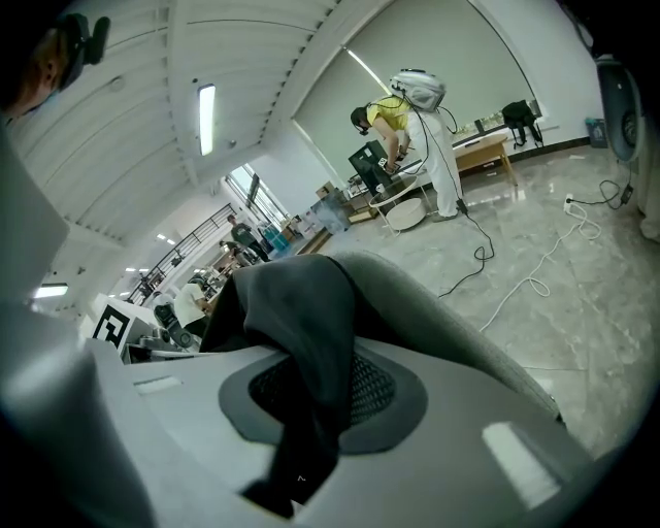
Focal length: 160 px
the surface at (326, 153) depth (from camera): 286 cm
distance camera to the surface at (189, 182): 244 cm
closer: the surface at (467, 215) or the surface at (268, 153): the surface at (467, 215)
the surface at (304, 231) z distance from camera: 371 cm
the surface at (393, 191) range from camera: 175 cm
